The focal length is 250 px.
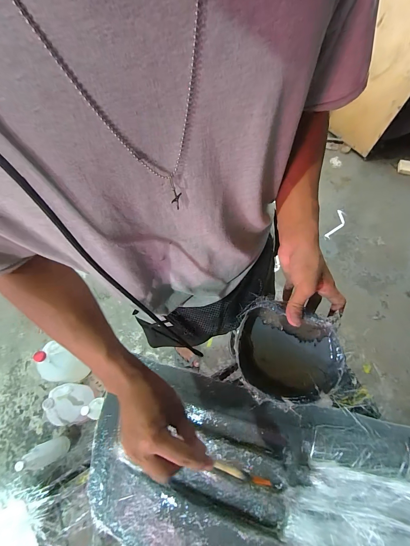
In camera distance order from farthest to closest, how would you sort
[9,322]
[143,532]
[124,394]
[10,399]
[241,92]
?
[9,322] > [10,399] > [143,532] > [124,394] > [241,92]

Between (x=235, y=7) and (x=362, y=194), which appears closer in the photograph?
(x=235, y=7)

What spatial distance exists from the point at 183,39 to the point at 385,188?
194.9 cm

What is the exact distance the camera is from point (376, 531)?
32.6 cm

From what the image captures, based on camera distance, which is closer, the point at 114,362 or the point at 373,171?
the point at 114,362

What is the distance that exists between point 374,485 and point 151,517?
1.074 feet

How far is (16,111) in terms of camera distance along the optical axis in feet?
0.480

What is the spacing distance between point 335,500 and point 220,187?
1.478 ft

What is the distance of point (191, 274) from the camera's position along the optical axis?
1.265 feet

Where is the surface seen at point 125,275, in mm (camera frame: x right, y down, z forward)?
(-95, 3, 299)

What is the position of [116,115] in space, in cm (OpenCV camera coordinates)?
(-5.9, -10.5, 16.6)

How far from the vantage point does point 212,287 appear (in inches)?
16.77

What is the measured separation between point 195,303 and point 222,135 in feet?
0.942

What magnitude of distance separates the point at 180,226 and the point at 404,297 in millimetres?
1471

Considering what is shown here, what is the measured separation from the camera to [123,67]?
148mm

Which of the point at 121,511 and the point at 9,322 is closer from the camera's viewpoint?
the point at 121,511

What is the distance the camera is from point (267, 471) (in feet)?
1.234

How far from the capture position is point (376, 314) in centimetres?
125.4

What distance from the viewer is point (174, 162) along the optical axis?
8.47 inches

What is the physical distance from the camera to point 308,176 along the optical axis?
36.2cm

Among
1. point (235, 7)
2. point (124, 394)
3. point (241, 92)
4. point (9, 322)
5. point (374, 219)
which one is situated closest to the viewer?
point (235, 7)

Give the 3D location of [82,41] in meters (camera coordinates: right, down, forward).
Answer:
(-0.066, -0.124, 0.133)

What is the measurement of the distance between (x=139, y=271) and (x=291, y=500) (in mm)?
390
